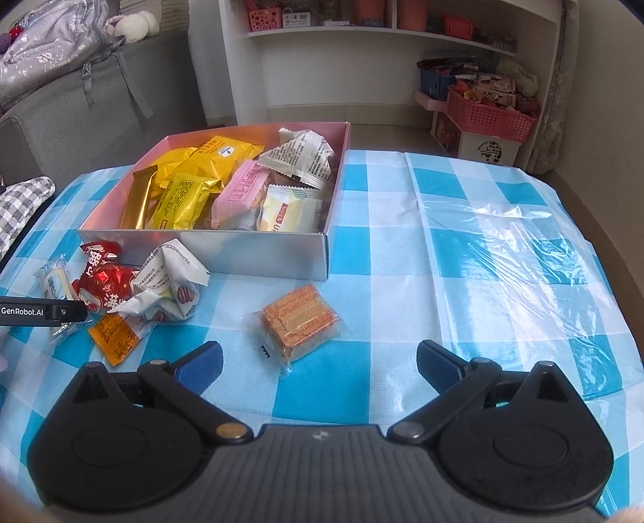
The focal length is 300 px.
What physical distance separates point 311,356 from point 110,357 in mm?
154

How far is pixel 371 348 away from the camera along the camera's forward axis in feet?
0.61

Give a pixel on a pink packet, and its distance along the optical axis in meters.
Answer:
(242, 189), 0.259 meters

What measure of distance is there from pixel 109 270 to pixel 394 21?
1054 millimetres

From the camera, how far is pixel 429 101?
909mm

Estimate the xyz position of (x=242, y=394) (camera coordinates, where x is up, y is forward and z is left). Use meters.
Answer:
(-0.074, 0.170, 0.047)

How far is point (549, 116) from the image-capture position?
66.1 cm

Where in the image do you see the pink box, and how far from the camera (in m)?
(226, 249), 0.211 m

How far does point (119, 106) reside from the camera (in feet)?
1.78

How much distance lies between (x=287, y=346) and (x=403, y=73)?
125.4cm

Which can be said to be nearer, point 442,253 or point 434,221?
point 442,253

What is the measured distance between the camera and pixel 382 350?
7.33 inches

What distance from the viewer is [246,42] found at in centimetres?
74.4

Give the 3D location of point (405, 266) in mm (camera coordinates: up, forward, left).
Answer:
(5, 231, -68)

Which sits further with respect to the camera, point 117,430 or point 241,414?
point 241,414

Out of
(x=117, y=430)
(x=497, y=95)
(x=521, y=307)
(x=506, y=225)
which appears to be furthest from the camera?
(x=497, y=95)

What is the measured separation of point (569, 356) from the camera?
165 millimetres

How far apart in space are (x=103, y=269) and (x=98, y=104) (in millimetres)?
592

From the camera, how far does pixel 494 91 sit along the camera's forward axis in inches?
26.13
